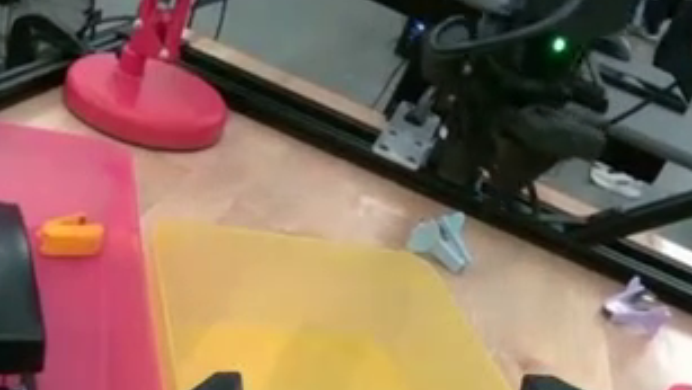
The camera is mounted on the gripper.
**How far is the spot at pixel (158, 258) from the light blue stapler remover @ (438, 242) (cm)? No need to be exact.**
It's about 29 centimetres.

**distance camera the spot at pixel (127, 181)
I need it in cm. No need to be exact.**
44 centimetres or so.

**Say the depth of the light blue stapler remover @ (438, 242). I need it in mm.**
The light blue stapler remover @ (438, 242) sits about 630 millimetres away.

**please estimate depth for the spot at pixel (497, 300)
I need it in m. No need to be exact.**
Looks like 0.61 metres.

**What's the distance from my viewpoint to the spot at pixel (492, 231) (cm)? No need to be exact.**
Estimated at 72 centimetres.

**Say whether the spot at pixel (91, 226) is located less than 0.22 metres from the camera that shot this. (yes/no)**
no

